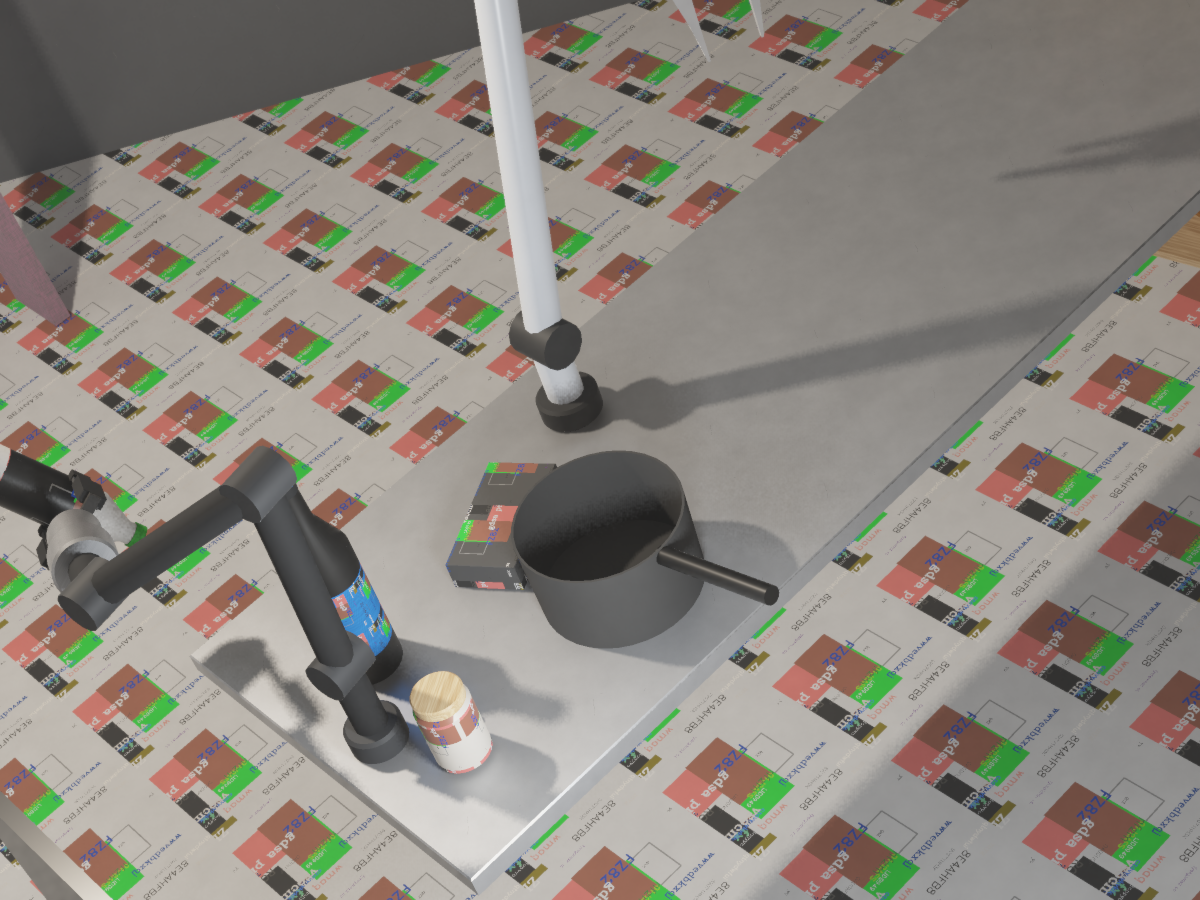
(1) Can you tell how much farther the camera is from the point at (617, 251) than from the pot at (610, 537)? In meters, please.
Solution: 1.54 m
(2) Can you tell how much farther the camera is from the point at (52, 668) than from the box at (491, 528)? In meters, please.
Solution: 1.13 m
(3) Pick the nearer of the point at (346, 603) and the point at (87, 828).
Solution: the point at (346, 603)
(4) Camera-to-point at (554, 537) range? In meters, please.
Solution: 2.59 m
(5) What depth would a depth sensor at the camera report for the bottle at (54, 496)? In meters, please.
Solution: 2.49 m
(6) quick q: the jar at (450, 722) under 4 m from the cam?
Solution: yes
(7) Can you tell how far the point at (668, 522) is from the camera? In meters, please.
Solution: 2.59 m
